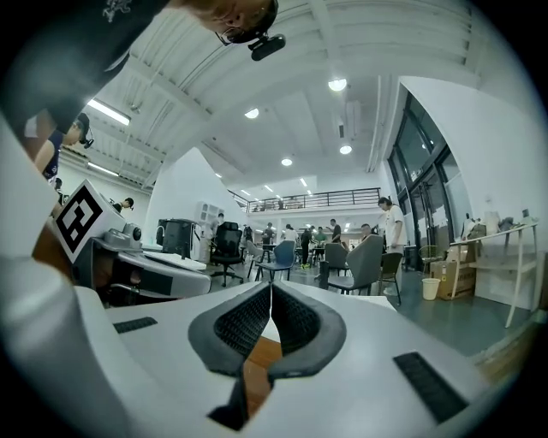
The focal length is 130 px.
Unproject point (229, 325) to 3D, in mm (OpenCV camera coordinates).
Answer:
(-26, 65, 61)

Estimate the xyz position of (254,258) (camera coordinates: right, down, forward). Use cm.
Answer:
(-36.0, 81.3, 237.5)

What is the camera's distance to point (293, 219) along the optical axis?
20.547 feet

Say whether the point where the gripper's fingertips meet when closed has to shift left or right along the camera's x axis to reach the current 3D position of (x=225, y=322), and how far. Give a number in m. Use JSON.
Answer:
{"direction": "left", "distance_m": 0.021}

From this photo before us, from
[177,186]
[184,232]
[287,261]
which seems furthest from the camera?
[177,186]

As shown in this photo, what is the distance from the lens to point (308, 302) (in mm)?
74

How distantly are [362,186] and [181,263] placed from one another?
22.212 feet

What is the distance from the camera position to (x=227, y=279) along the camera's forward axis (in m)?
2.140

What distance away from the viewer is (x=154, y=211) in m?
2.043

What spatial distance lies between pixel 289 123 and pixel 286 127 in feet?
0.582

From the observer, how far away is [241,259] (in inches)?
86.84

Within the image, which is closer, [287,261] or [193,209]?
[287,261]

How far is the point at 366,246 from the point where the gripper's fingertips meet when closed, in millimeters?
993

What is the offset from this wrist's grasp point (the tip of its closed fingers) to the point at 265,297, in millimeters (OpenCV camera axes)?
(1, 14, -10)

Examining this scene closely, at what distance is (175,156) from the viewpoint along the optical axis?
2.312 meters

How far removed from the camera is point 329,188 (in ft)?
19.353

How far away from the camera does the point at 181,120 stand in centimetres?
156.8

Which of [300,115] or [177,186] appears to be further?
[300,115]

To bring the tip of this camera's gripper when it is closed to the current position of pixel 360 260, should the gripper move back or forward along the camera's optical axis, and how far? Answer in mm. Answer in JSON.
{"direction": "forward", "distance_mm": 706}

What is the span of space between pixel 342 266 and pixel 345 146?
477.6 cm

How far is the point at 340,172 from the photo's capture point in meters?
5.821

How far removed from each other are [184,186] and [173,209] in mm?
717

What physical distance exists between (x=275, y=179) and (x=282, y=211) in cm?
172.7

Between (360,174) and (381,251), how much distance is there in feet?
19.518

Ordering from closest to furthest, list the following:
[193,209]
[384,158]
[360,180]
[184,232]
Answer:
[184,232] < [193,209] < [384,158] < [360,180]

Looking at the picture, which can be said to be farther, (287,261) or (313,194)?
(313,194)

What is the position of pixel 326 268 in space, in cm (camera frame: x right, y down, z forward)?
(24.7, 24.2, 55.0)
